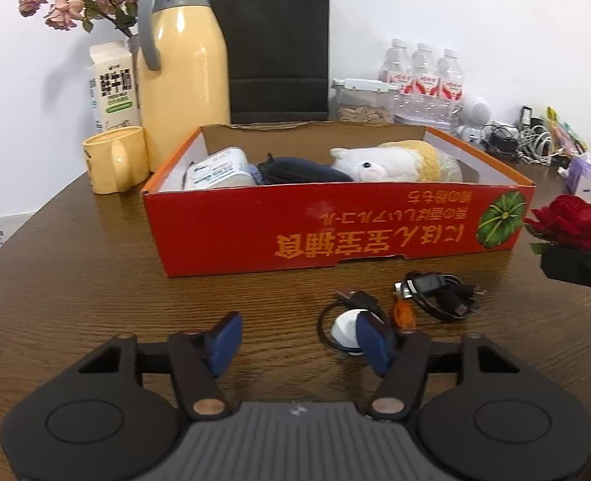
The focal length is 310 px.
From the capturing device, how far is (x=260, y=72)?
484mm

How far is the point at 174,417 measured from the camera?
54mm

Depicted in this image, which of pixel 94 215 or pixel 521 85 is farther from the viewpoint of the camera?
pixel 521 85

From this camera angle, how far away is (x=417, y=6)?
0.493 meters

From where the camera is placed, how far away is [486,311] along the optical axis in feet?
0.616

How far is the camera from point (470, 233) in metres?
0.233

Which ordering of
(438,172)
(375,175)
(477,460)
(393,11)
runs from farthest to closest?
(393,11)
(438,172)
(375,175)
(477,460)

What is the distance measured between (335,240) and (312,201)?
0.123 feet

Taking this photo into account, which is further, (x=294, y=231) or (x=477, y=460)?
(x=294, y=231)

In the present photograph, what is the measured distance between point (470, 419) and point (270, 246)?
0.584ft

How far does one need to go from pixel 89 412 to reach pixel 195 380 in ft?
0.096

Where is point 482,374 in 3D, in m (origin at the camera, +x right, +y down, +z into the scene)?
(0.049, 0.035, 0.063)

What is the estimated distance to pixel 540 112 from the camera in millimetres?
610

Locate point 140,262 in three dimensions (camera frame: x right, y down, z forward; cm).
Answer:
(-13.4, 1.9, 24.0)

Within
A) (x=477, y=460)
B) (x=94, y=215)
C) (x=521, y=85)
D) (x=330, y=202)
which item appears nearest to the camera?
(x=477, y=460)

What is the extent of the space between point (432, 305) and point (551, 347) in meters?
0.104

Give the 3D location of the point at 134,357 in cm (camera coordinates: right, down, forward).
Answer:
(-4.9, 3.5, 7.8)

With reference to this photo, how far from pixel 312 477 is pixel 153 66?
434 millimetres

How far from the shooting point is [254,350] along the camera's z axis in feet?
0.553

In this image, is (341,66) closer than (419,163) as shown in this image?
No

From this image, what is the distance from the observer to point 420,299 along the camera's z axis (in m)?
0.184

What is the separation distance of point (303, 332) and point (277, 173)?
11.3cm

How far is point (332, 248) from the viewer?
223mm
